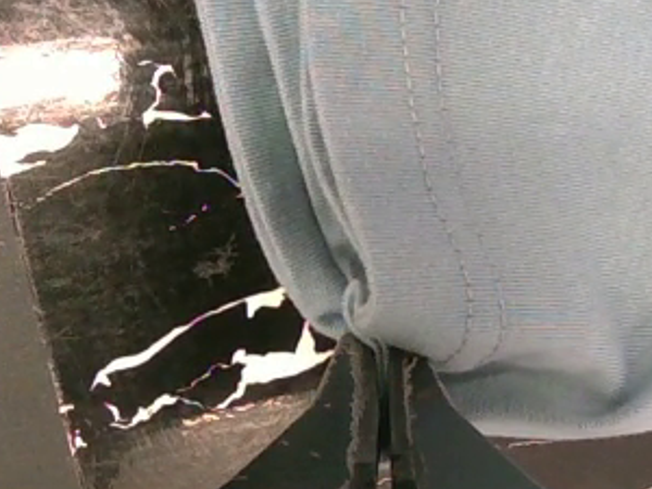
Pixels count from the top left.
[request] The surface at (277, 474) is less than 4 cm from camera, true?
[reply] No.
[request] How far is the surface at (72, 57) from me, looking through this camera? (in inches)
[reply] 5.4 in.
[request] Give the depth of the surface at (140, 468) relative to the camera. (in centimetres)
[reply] 16.1 cm.
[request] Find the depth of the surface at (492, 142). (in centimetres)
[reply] 14.1 cm.
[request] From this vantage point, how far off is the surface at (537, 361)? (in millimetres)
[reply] 146 mm.
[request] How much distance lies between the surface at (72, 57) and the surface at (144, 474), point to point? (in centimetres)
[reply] 7.6 cm.
